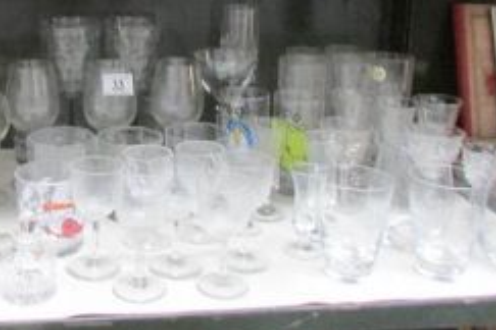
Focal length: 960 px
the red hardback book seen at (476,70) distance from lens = 122.0 cm
